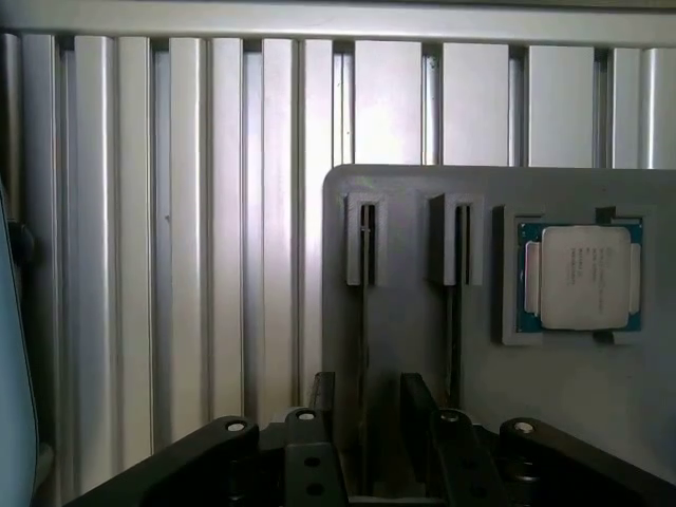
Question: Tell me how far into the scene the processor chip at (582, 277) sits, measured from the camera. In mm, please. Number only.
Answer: 168

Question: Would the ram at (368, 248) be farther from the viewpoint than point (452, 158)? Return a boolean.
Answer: false

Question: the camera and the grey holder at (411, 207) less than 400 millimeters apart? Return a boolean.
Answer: true

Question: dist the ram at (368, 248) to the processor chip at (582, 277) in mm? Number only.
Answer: 89

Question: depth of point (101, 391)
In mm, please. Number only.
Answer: 182

